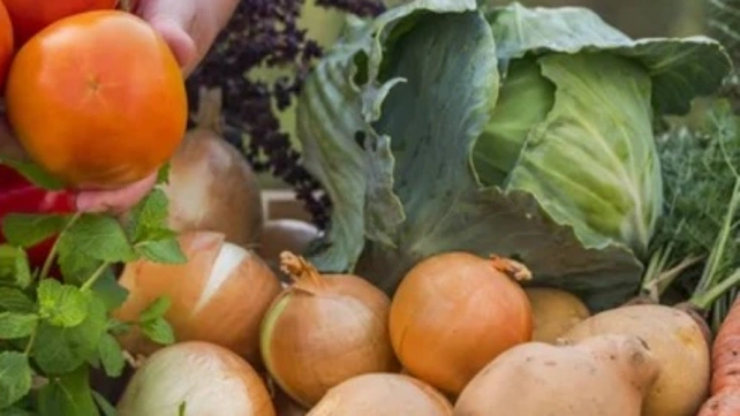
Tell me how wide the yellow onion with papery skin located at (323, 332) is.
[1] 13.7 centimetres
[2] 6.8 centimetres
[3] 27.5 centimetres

[2] 6.8 centimetres

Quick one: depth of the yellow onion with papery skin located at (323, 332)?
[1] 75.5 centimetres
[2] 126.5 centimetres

[2] 126.5 centimetres

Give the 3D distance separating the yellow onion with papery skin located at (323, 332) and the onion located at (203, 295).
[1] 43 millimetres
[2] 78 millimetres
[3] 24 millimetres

[2] 78 millimetres

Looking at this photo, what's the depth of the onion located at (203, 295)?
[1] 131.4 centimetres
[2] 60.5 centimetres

[1] 131.4 centimetres

